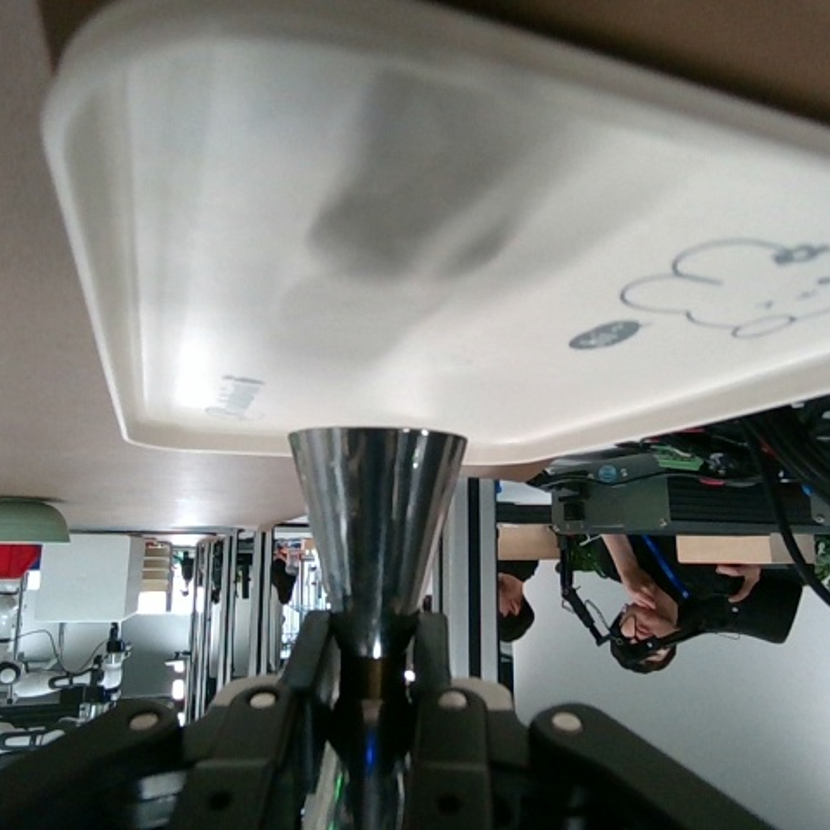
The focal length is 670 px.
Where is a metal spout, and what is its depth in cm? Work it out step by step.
Pixel: (377, 485)
Opposite edges: (372, 658), (378, 429)
Span in the image = √((378 − 372)² + (658 − 429)²) = 229 px
Real span ≈ 4.8 cm
Depth = focal length × real span ÷ span in the image = 670 × 4.8 ÷ 229 = 14.0 cm
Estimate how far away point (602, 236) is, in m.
0.140
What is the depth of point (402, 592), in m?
0.141
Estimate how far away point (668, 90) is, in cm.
9.3
